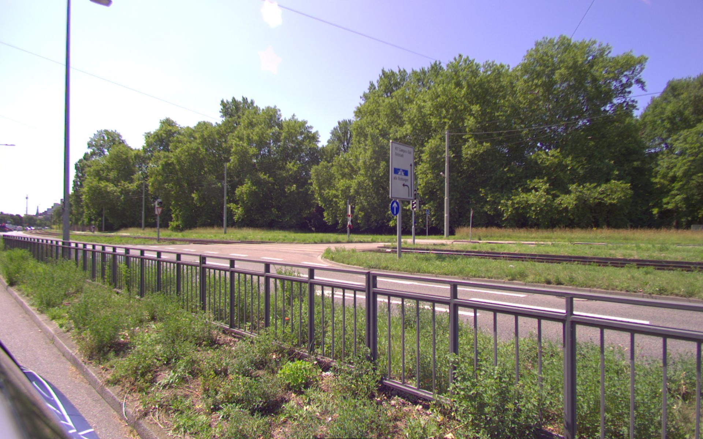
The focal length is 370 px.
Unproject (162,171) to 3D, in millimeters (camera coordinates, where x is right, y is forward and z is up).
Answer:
(-33062, 65875, 8310)

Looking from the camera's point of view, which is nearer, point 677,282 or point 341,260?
point 677,282

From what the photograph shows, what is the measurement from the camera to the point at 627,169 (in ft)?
128

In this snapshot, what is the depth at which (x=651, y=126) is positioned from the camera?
191 feet

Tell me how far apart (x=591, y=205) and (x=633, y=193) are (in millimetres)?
3755

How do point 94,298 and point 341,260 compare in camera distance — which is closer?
point 94,298

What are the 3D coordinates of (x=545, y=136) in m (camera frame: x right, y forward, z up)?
(22.61, 41.36, 9.01)

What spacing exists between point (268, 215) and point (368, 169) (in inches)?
935

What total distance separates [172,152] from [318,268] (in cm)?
6915

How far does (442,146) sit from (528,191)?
1038cm

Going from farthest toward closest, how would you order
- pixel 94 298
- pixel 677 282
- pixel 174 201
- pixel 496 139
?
pixel 174 201 > pixel 496 139 > pixel 677 282 > pixel 94 298

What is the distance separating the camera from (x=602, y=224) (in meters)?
37.5

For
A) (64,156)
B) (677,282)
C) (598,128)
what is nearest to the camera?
(677,282)

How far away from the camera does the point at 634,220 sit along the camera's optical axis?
38083mm

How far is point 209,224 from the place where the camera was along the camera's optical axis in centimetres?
6610

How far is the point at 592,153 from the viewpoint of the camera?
131 ft

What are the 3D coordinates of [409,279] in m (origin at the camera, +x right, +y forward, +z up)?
(1.99, 11.44, -1.86)

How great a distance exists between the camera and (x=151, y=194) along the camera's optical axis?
68.7 m

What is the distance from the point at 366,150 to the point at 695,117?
4468cm

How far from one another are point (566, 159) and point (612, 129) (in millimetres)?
8012

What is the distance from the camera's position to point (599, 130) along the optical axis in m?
41.6

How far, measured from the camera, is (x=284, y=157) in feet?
225

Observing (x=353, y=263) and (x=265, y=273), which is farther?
(x=353, y=263)
